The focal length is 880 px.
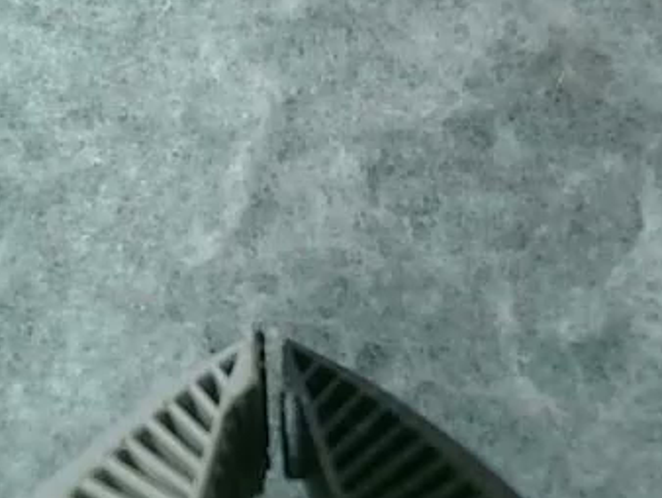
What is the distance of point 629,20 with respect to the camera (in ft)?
0.544

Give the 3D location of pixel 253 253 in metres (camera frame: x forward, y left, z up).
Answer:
(0.150, 0.013, -0.001)

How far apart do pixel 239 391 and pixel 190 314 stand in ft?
0.110

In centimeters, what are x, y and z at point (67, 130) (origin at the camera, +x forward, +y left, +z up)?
(15.6, 4.6, 2.1)

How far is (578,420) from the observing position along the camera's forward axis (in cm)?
14.3

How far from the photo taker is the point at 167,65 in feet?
0.525

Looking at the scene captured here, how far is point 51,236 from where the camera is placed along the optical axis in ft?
0.493

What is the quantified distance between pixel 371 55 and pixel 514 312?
0.176 ft

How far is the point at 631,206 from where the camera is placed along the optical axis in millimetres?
154

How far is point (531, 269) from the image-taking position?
150 millimetres

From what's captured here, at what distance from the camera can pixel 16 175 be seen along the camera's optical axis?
0.503 ft

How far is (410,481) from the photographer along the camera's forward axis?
0.100 meters

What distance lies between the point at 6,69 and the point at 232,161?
0.143ft

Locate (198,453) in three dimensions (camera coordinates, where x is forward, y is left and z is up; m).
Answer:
(0.107, 0.016, -0.025)

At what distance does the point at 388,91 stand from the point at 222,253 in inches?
1.67

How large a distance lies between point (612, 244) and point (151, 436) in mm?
87

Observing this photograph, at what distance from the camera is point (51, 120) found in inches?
6.15

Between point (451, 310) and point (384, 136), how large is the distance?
0.034m
